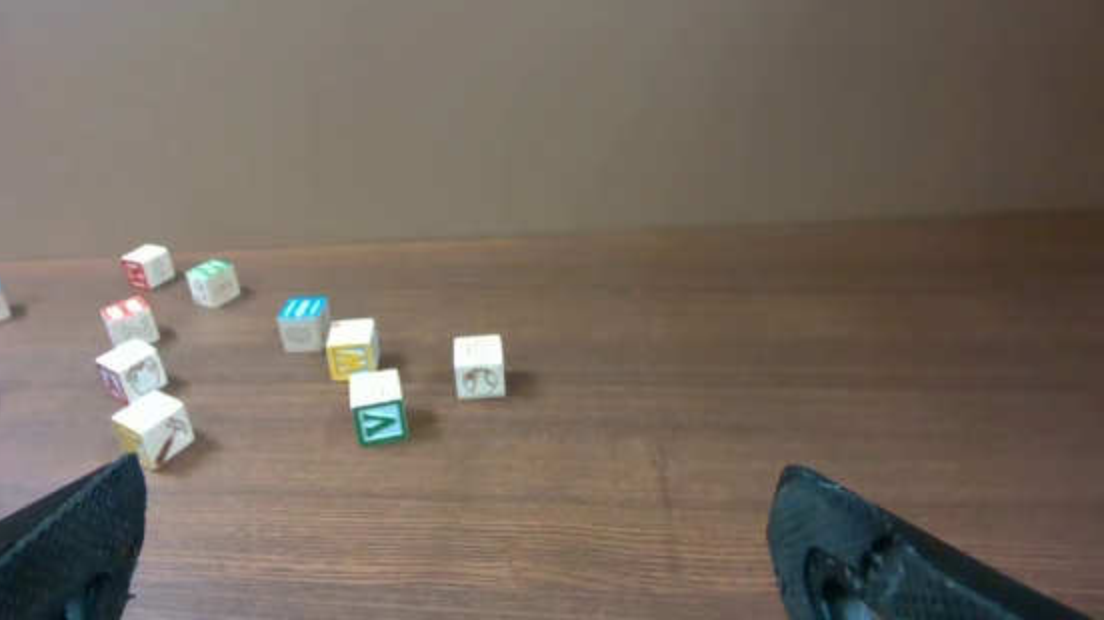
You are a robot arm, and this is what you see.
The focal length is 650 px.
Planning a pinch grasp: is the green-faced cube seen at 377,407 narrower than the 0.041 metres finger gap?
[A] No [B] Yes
[B] Yes
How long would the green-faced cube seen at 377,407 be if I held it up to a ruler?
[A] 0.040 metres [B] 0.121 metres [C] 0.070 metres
[A] 0.040 metres
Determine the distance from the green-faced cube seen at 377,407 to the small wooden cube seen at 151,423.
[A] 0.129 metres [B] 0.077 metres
[A] 0.129 metres
